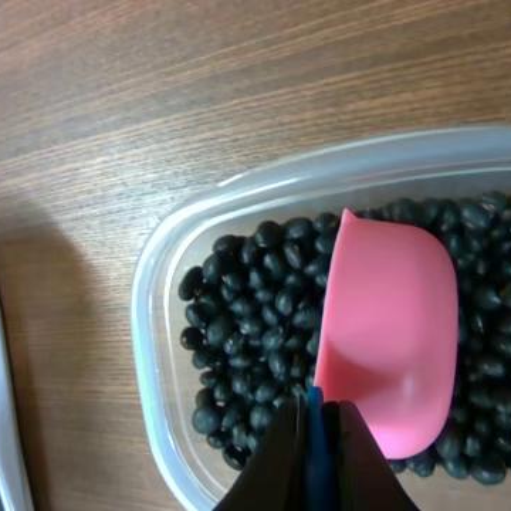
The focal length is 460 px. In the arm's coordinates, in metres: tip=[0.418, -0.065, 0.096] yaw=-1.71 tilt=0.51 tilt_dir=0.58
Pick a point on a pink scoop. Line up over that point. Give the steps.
Pink scoop: pixel (388, 328)
Spot straight below the gripper: (350, 387)
Offset right in the image ≈ 0.007 m
Offset up in the image ≈ 0.014 m
Image right, in the arm's axes = (cos(yaw), sin(yaw)) = (cos(-1.71), sin(-1.71)) = (-0.139, -0.990)
Image up, in the arm's axes = (-sin(yaw), cos(yaw)) = (0.990, -0.139)
Move = offset right × image right + offset up × image up = 0.007 × (-0.139, -0.990) + 0.014 × (0.990, -0.139) = (0.013, -0.009) m
Target = tip + move = (0.418, -0.065) + (0.013, -0.009) = (0.431, -0.074) m
Distance to move = √(0.013² + (-0.009)²) = 0.016 m
Lined up to begin with (within 0.02 m)? 0.016 < 0.02, so yes
